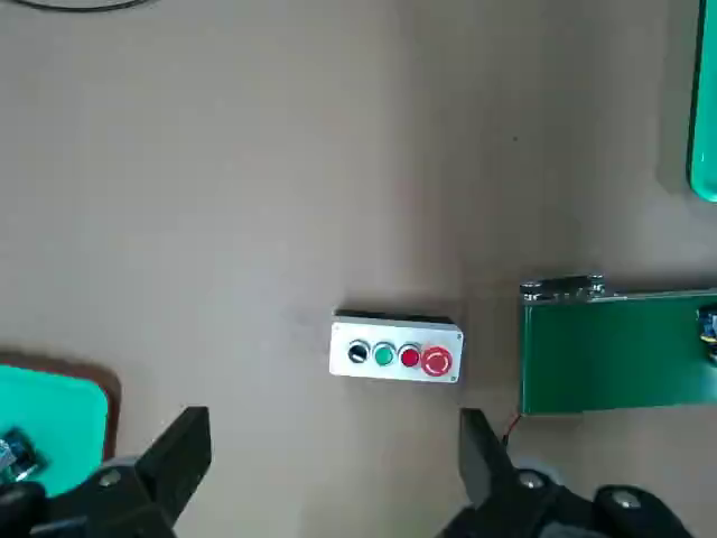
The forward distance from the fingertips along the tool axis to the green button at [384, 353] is 39 cm.
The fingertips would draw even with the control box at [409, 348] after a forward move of 39 cm.
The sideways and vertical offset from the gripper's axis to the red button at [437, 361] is 10 cm to the right and 11 cm down.
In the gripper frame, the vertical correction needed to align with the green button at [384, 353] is 10 cm down.
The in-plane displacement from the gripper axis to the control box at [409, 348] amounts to 6 cm to the right and 9 cm down.
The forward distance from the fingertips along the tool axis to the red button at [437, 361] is 38 cm.
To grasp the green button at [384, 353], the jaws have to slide right.
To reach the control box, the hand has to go right.
